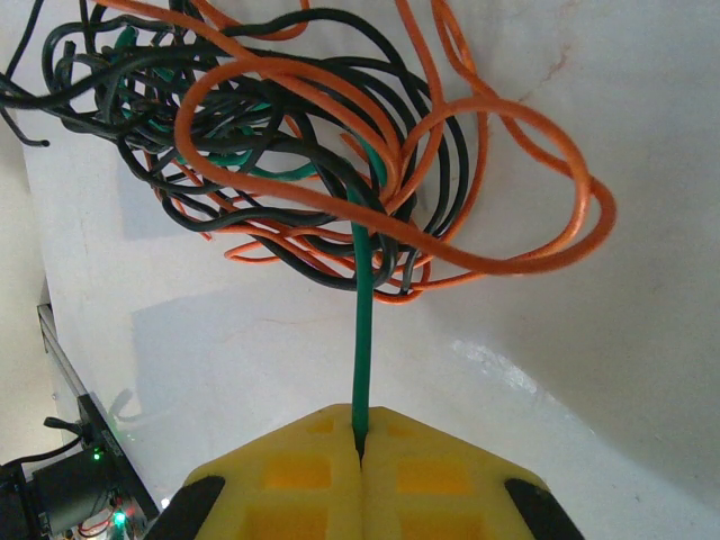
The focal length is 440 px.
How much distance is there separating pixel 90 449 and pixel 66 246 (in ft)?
0.66

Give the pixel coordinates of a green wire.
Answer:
(362, 338)

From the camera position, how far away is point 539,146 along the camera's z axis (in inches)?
3.37

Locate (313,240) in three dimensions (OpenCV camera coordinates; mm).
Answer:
(-10, -7, 104)

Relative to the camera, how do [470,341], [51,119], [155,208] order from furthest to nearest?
[51,119] > [155,208] > [470,341]

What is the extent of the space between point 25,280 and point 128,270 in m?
0.44

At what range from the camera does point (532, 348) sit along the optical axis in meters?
0.10

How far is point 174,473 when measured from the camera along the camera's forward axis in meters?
0.31

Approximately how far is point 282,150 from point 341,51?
0.05 meters

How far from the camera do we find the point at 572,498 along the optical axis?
0.10m

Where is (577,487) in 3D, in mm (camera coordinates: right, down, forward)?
(48, 47, 95)

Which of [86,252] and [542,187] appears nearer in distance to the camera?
[542,187]

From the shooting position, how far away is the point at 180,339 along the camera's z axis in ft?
0.81

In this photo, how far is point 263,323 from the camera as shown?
176 mm

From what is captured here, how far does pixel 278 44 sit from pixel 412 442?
121 mm

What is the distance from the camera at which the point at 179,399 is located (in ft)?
0.89

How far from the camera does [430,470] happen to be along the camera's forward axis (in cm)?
7.1

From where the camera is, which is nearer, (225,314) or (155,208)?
(225,314)
